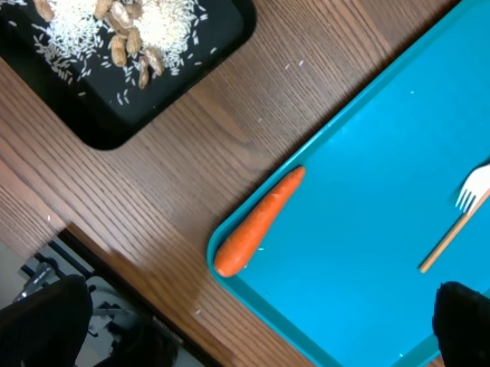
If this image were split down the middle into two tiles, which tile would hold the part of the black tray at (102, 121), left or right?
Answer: left
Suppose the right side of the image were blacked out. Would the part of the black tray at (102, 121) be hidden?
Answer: no
